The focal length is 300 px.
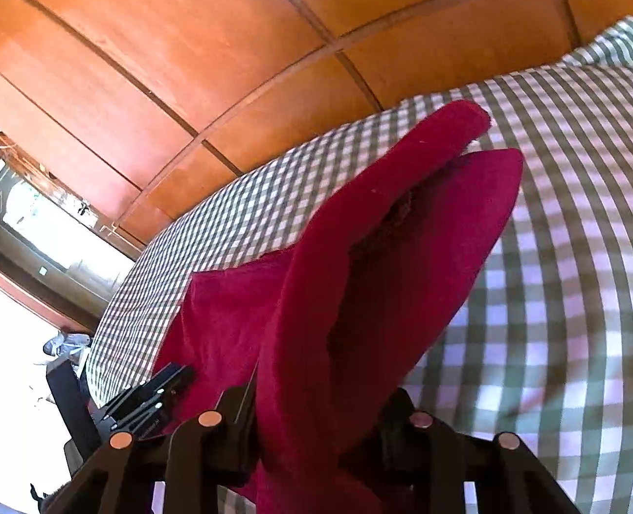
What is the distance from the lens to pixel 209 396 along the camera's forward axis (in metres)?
0.282

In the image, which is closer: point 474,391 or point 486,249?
point 486,249

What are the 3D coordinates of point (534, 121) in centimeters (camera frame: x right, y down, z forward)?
(23.2, -15.4, 23.3)

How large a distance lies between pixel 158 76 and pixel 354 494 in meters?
0.713

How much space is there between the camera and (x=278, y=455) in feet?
0.218

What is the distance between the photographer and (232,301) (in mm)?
335

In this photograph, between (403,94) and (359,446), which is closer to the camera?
(359,446)

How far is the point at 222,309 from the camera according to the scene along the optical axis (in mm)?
340

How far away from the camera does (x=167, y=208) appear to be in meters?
0.873

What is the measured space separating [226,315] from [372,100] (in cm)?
41.1

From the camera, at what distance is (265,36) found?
0.400m

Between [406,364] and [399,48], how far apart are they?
45.3cm

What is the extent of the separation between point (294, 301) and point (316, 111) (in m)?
0.515

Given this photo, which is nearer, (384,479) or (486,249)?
(384,479)

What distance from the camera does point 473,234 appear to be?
10.5cm

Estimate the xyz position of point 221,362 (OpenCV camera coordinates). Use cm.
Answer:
(-10.2, 11.2, 29.7)

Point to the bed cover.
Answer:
(581,256)

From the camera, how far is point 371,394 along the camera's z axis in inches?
3.35
